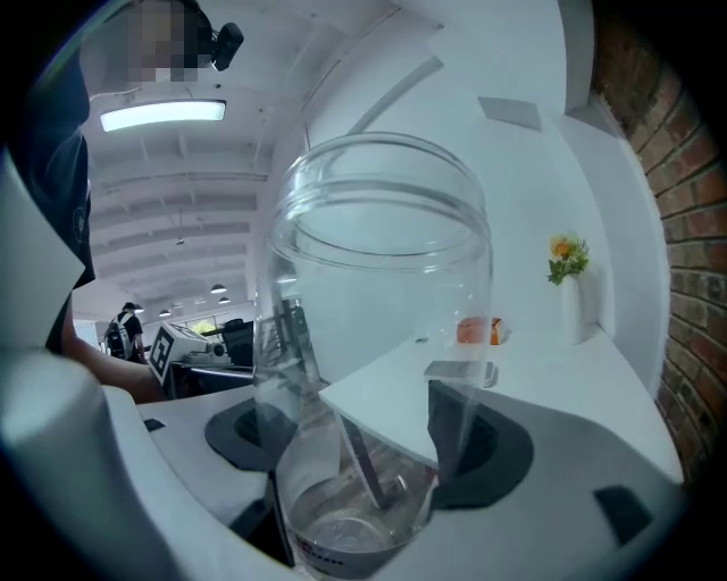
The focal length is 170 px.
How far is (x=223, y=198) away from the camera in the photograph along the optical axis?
2649 mm

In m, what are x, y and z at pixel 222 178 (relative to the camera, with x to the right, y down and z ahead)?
(-2.273, -1.819, 1.992)

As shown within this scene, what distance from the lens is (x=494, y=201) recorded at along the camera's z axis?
519 mm

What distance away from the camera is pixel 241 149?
5.799ft

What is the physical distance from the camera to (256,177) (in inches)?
90.24

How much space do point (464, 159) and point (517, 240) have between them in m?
0.403

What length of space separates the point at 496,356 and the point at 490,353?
0.107 ft

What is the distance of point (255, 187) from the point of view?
268.0 cm

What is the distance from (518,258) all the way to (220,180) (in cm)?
384.8

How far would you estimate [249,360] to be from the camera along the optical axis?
82.74 inches

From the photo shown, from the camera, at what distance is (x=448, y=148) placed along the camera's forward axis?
59.4 cm

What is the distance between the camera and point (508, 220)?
1.632 ft

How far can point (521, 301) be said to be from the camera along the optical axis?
1.655ft

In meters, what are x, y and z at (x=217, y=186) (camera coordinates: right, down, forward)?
(-2.585, -1.864, 2.207)

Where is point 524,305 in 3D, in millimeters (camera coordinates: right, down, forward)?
(595, 52, 500)
